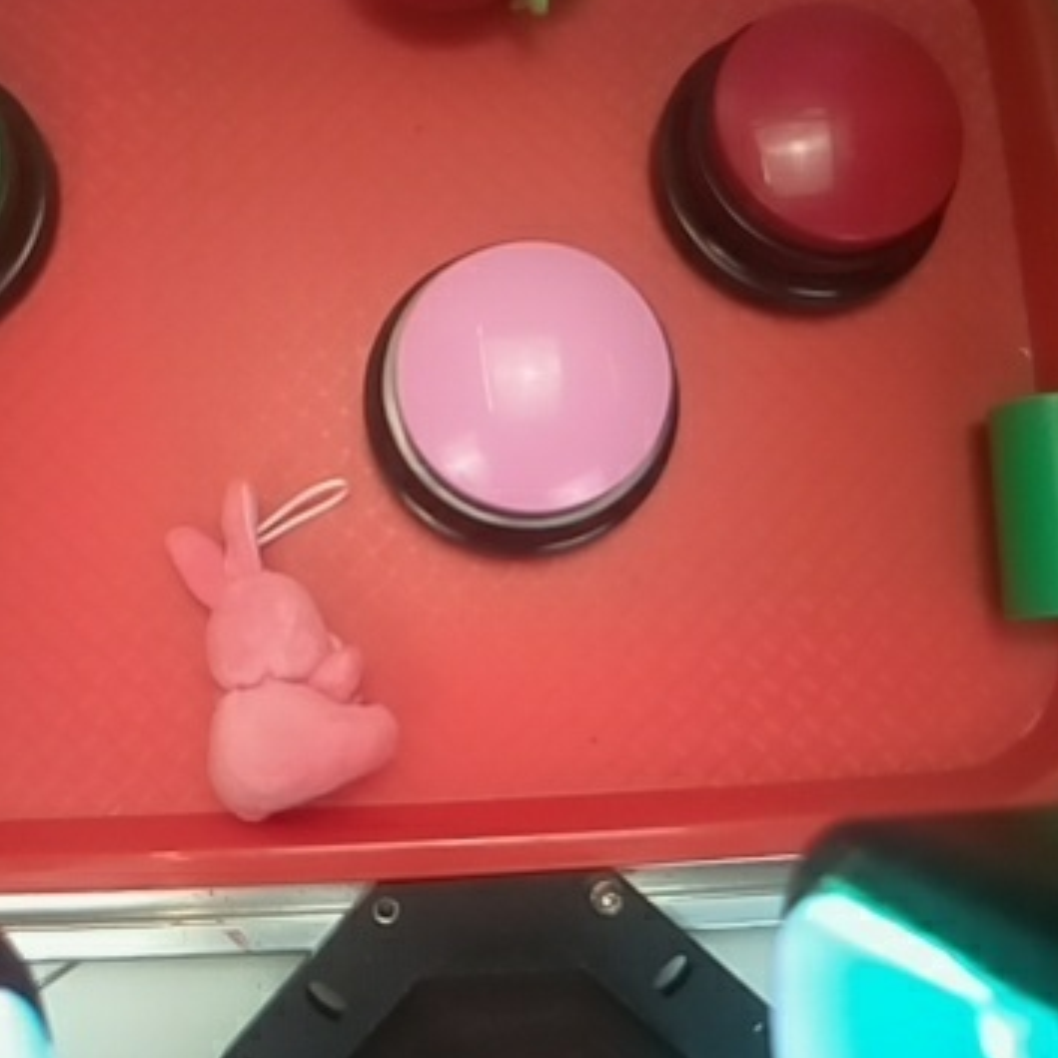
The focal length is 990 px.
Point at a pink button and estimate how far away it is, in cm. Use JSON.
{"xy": [523, 388], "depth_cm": 25.9}
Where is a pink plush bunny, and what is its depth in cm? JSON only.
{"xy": [283, 675], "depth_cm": 27.3}
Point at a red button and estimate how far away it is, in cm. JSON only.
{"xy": [813, 142], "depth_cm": 26.2}
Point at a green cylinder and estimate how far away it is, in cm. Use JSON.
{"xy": [1053, 505], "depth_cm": 27.3}
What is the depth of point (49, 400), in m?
0.294
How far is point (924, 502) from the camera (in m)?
0.289
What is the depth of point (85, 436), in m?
0.293
